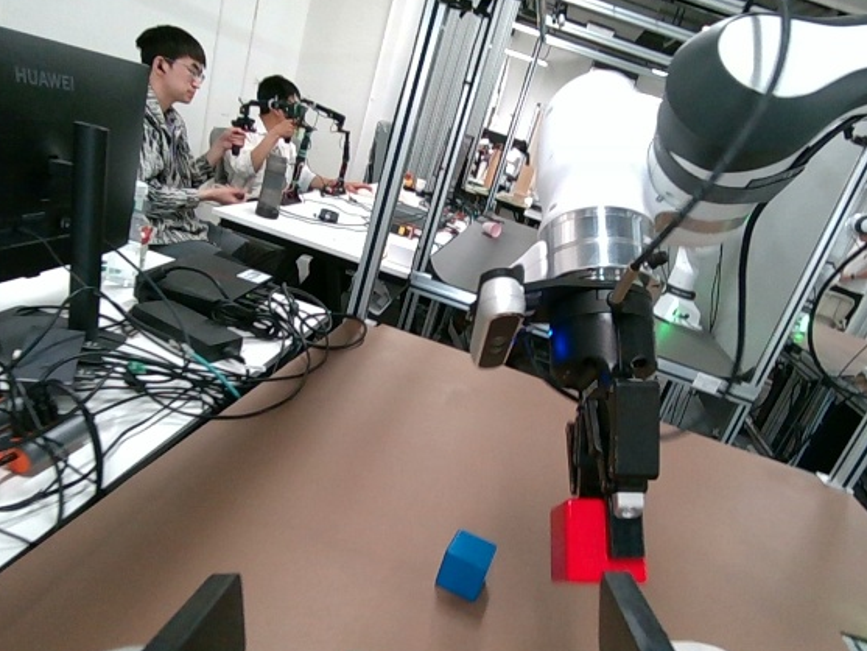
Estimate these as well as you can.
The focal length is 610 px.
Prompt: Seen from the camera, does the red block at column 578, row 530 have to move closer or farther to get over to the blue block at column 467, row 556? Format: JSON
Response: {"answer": "farther"}

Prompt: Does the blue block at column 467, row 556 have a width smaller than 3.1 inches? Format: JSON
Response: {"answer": true}

